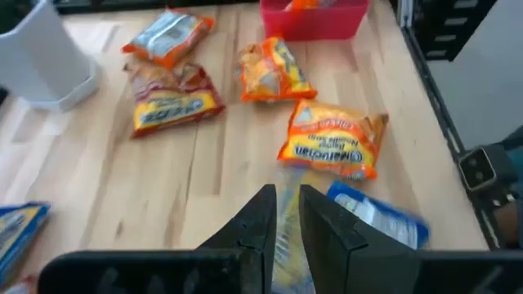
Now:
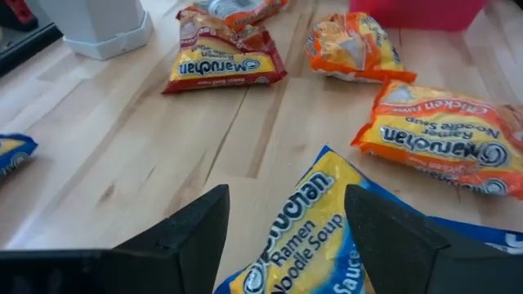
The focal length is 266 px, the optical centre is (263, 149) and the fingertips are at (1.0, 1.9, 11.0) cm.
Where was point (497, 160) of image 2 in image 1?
[358, 159]
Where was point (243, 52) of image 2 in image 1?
[188, 93]
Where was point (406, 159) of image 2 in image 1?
[310, 165]
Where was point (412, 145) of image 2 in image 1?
[312, 157]
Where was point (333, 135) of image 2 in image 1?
[265, 151]
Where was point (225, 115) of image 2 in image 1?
[186, 149]
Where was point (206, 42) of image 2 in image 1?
[157, 94]
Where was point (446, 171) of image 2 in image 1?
[332, 169]
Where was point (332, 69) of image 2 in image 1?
[257, 98]
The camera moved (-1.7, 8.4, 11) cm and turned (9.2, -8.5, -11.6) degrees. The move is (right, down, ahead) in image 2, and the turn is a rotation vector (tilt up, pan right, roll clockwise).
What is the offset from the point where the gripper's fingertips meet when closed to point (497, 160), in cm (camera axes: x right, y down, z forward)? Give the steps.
In image 1: (358, 159)
Lens distortion: small
With the camera's turn undone = (358, 159) rotated by (-9.2, 8.5, 11.6) degrees = (399, 230)
Shift in x = 399 - 497 = -98 px
Pixels from centre = 399 - 263 = 136 px
Depth = (focal length · move right - pixels from centre · move ahead) / shift = (266 · (-1.7) - 136 · 11) / (-98) = (-452.2 - 1496) / (-98) = -1948.2 / (-98) = 19.9 cm
Right of the camera ≈ 17.7 cm
Down from the camera ≈ 0.8 cm
Offset = (right, down, depth) - fingertips = (17.7, 0.8, 19.9) - (1.0, 1.9, 11.0) = (16.7, -1.1, 8.9) cm
Between the fingers? no
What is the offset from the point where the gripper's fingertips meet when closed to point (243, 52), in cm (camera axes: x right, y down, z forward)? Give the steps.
In image 1: (188, 93)
Lens distortion: small
With the camera's turn undone = (188, 93) rotated by (-9.2, 8.5, 11.6) degrees = (238, 128)
Shift in y = 128 - 52 = 76 px
Pixels from centre = 128 - 149 = -21 px
Depth = (focal length · move down - pixels from centre · move ahead) / shift = (266 · 8.4 - (-21) · 11) / 76 = (2234.4 - (-231)) / 76 = 2465.4 / 76 = 32.4 cm
Right of the camera = (x - centre x) · depth / focal length = (243 - 263) · 32.4 / 266 = -2.4 cm
Down from the camera = (y - centre y) · depth / focal length = (52 - 149) · 32.4 / 266 = -11.8 cm
Offset = (right, down, depth) - fingertips = (-2.4, -11.8, 32.4) - (1.0, 1.9, 11.0) = (-3.4, -13.7, 21.4) cm
Between the fingers? no
